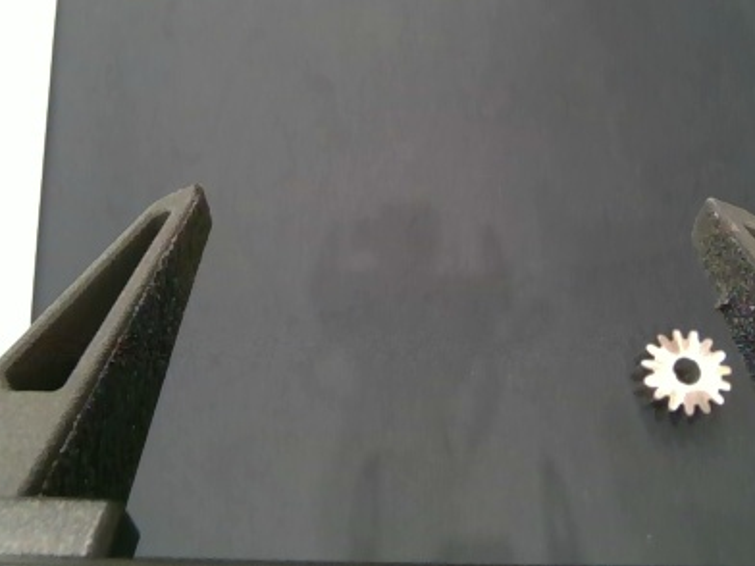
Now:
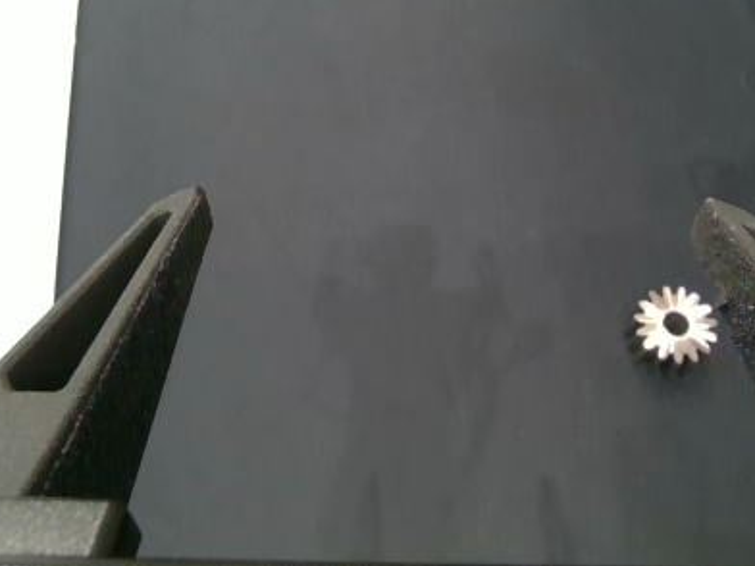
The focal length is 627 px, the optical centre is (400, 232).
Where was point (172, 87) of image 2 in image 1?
[153, 101]
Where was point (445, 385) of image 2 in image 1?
[440, 431]
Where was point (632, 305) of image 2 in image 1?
[639, 345]
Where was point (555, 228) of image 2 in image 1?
[558, 259]
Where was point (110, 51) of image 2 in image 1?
[88, 60]
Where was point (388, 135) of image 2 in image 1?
[381, 156]
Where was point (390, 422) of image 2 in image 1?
[380, 471]
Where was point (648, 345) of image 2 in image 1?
[657, 395]
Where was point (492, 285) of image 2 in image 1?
[490, 322]
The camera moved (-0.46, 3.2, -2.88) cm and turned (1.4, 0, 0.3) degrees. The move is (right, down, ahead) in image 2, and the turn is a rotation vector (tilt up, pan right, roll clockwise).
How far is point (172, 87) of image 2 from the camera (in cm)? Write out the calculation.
Match in image 1: (153, 101)
Lens distortion: small
Without the rotation = (153, 101) rotated by (-1.4, 0, -0.3) degrees = (154, 118)
Shift in y = 118 − 87 = 31 px
Pixels from centre = 118 − 232 = -114 px
Depth = (focal length × move down − pixels from centre × move ahead) / shift = (627 × 3.2 − (-114) × (-2.88)) / 31 = (2006.4 − 328.32) / 31 = 1678.08 / 31 = 54.1 cm
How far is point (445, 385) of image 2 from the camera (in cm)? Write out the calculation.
Match in image 1: (440, 431)
Lens distortion: small
Without the rotation = (440, 431) rotated by (-1.4, 0, -0.3) degrees = (441, 448)
Shift in y = 448 − 385 = 63 px
Pixels from centre = 448 − 232 = 216 px
Depth = (focal length × move down − pixels from centre × move ahead) / shift = (627 × 3.2 − 216 × (-2.88)) / 63 = (2006.4 − (-622.08)) / 63 = 2628.48 / 63 = 41.7 cm
